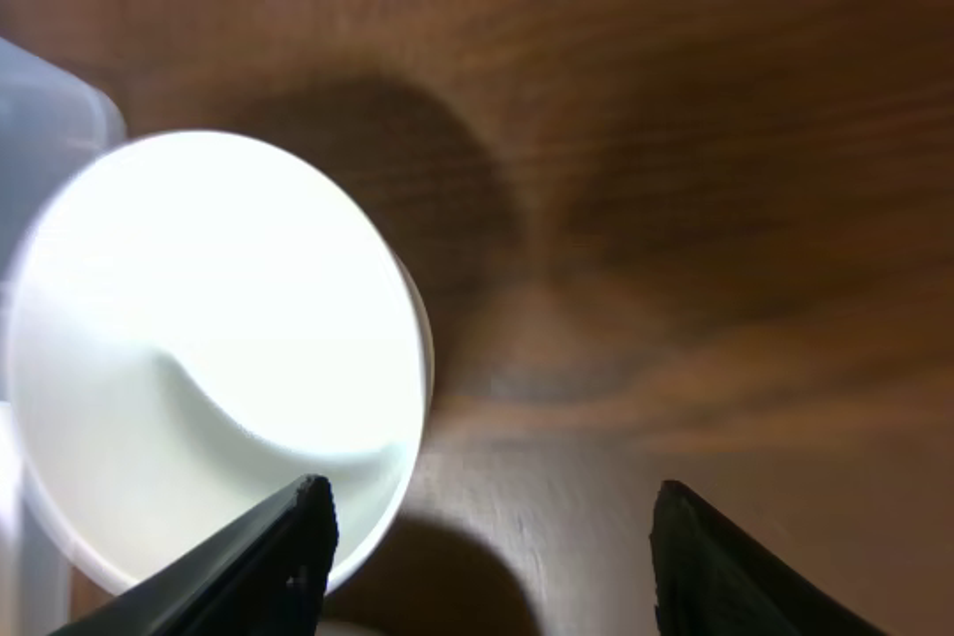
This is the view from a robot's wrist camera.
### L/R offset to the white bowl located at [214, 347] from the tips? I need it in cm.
That's 9.0 centimeters to the left.

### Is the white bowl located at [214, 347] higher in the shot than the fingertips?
Yes.

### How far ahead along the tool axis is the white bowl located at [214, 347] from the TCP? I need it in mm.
The white bowl located at [214, 347]: 95 millimeters.

